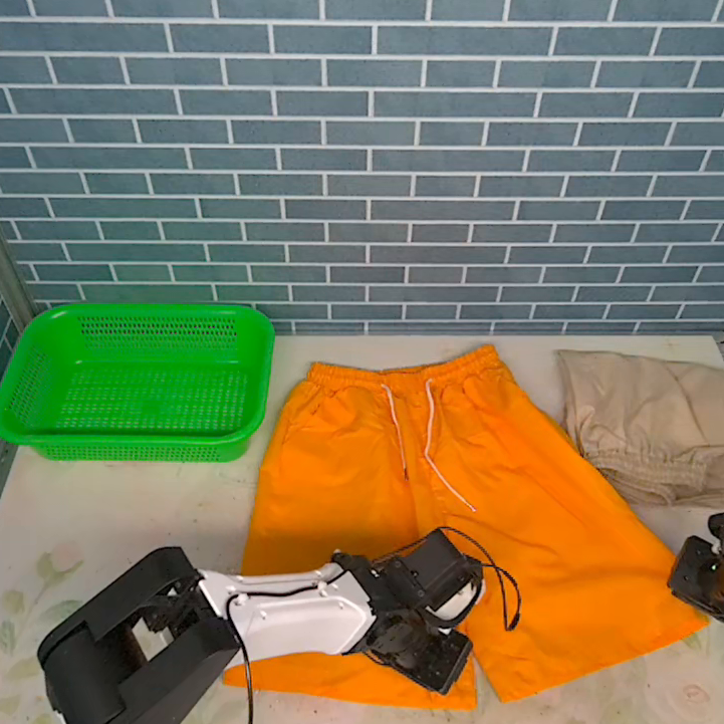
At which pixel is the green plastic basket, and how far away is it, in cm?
(97, 383), 118.2 cm
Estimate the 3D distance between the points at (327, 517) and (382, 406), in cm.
20.1
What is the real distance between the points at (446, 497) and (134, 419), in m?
0.49
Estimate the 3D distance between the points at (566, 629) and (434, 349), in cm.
51.6
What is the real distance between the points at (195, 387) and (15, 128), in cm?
44.0
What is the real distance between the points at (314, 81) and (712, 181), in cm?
58.0
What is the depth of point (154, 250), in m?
1.16
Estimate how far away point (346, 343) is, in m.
1.24
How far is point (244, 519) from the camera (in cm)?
102.4
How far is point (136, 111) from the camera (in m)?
0.98
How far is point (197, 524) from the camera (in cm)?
102.0
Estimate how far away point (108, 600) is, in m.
0.51
